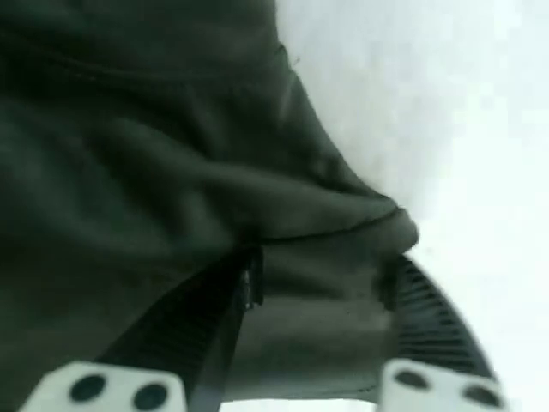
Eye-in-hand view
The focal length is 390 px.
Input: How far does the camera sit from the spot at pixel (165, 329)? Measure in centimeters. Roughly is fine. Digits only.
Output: 9
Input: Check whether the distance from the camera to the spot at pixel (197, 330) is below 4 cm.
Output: nope
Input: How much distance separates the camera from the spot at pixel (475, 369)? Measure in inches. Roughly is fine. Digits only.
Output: 3
